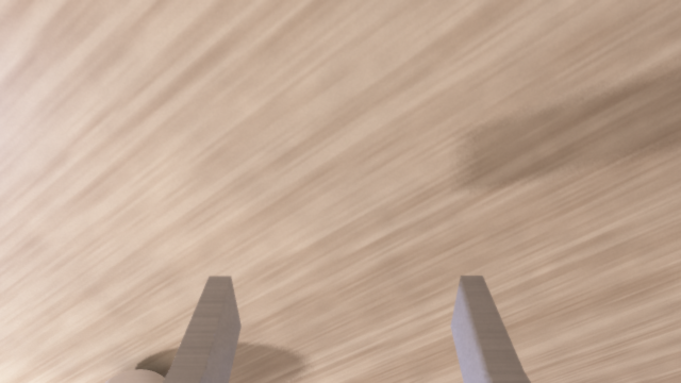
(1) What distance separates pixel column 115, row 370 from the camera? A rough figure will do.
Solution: About 22 cm.
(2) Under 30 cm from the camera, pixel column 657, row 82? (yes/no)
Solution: Yes.
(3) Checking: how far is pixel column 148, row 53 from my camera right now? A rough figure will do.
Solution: About 13 cm.
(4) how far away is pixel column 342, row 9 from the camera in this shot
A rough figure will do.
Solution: About 12 cm.
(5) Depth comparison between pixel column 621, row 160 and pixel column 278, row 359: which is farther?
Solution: Pixel column 278, row 359.
